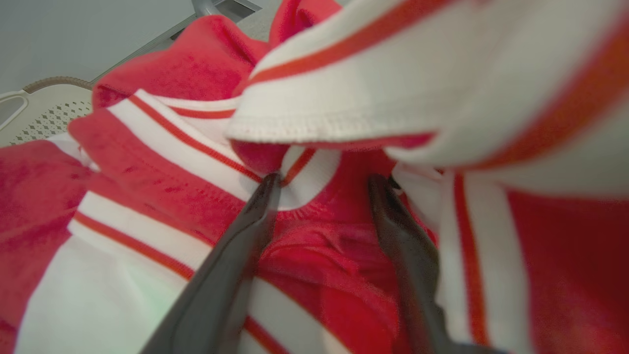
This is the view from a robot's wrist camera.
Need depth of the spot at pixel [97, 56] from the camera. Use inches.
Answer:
18 in
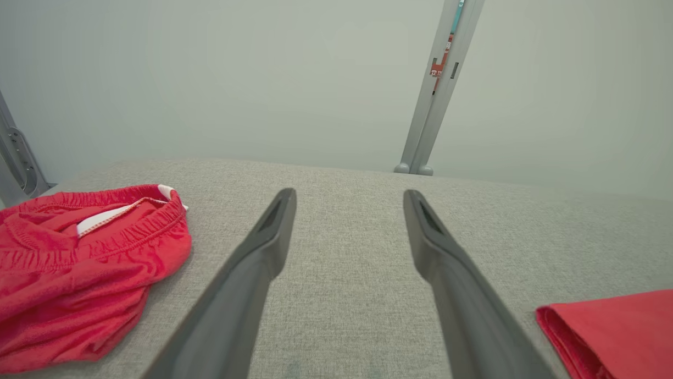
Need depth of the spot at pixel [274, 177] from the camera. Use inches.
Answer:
13 in
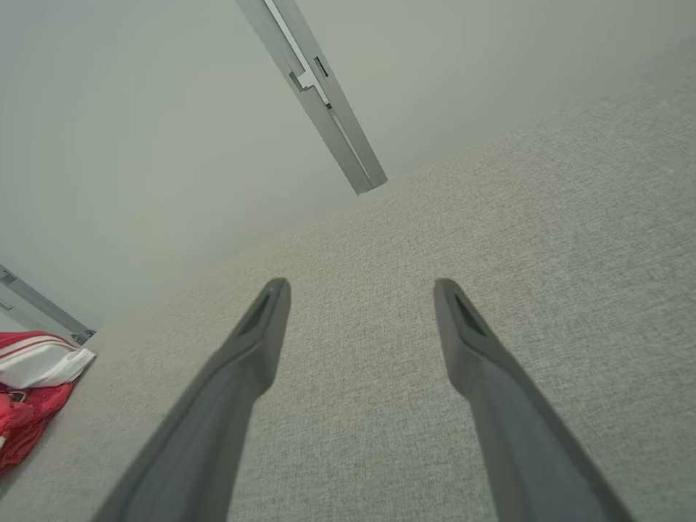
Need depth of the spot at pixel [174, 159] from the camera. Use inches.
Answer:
29 in
